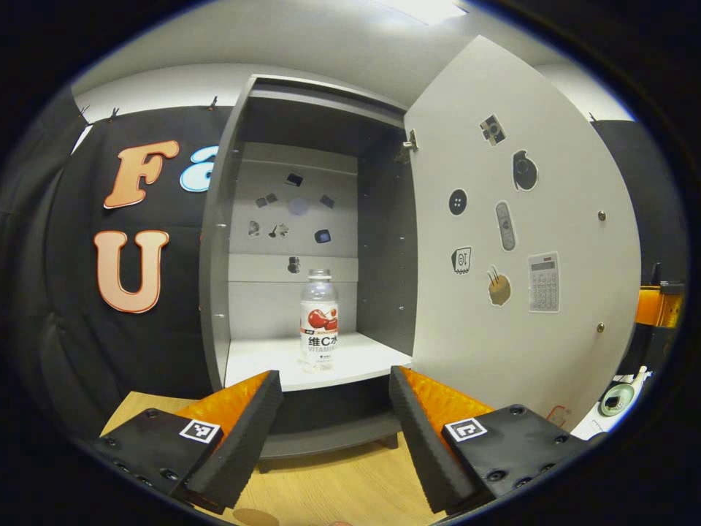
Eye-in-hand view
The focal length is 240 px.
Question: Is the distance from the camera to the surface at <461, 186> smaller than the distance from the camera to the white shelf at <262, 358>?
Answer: yes

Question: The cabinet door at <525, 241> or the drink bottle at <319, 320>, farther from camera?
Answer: the drink bottle

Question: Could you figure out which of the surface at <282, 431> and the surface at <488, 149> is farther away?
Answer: the surface at <282, 431>

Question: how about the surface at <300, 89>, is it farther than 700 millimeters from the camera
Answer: no

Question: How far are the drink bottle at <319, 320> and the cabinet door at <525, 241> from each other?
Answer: 326 millimeters

